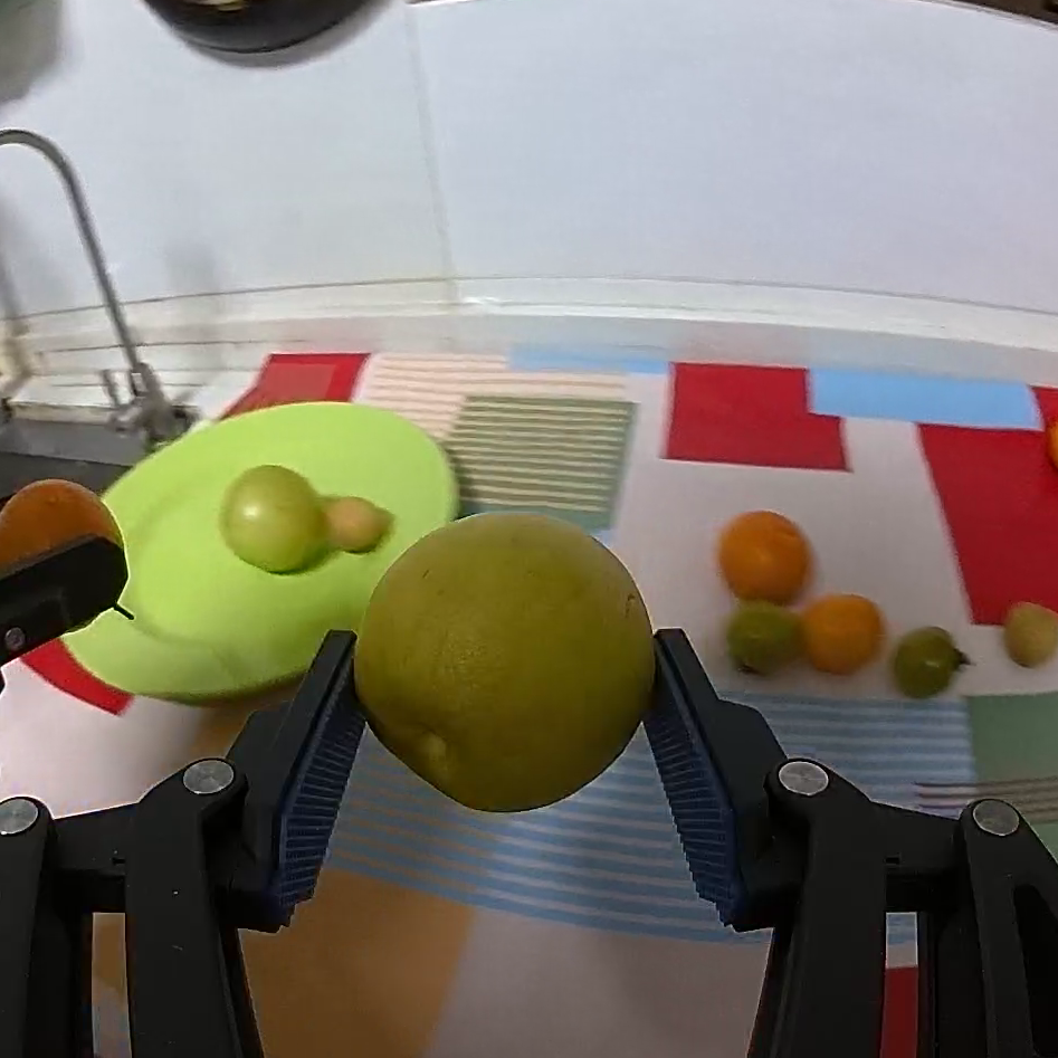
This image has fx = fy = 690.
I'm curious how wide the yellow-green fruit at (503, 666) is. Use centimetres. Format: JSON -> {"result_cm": 4.5}
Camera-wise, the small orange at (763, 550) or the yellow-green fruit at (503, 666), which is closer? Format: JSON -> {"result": "yellow-green fruit"}
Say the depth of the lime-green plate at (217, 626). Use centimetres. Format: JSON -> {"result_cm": 29.1}
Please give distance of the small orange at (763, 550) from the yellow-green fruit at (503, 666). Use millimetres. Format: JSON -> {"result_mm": 197}
